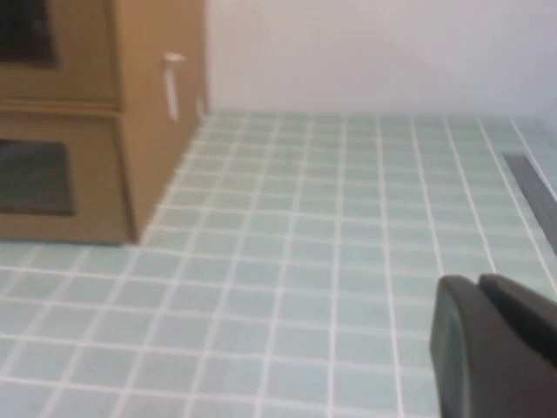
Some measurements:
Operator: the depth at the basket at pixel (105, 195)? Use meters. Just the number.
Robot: No basket in this image.
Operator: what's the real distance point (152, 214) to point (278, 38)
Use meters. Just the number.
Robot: 0.34
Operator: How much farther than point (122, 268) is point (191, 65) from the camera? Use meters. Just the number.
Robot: 0.19
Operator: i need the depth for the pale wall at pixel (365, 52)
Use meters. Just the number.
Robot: 0.75
